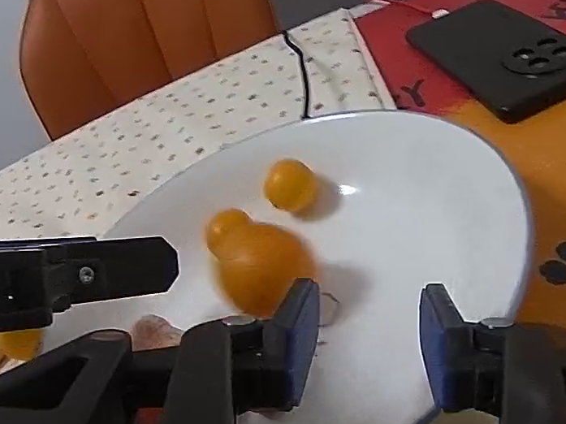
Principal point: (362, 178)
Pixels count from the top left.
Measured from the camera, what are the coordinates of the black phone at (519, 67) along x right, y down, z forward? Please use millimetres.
(89, -49, 346)

